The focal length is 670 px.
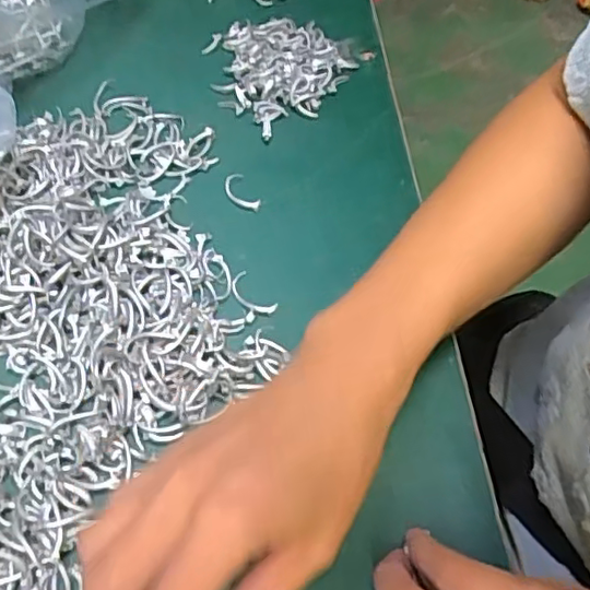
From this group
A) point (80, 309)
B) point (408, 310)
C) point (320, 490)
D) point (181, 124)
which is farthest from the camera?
point (181, 124)

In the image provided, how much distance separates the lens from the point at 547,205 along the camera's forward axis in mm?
324

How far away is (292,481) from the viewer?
0.754 ft

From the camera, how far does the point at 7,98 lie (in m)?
0.366

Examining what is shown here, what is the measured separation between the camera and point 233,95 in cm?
45.0

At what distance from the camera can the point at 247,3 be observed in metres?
0.505

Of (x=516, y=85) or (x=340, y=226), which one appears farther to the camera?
(x=516, y=85)

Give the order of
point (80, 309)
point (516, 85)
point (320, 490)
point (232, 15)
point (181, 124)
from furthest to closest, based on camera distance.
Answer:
point (516, 85) > point (232, 15) > point (181, 124) > point (80, 309) > point (320, 490)

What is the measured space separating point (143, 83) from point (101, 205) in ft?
0.357

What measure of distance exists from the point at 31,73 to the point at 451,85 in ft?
4.123

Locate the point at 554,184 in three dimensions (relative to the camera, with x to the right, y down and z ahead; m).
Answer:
(0.124, -0.053, 0.323)

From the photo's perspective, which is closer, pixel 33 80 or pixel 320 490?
pixel 320 490

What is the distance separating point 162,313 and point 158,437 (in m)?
0.069

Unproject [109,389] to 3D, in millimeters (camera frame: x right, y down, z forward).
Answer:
(-91, 46, 327)

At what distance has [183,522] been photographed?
22.4 centimetres

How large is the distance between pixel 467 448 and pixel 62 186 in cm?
27.4

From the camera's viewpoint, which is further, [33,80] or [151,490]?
[33,80]

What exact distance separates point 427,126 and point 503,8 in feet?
1.744

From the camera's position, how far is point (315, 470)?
0.771ft

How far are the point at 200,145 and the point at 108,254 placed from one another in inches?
4.00

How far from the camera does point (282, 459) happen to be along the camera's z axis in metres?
0.232

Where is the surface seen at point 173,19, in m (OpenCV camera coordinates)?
(-0.094, -0.212, 0.502)

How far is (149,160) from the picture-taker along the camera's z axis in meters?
0.418
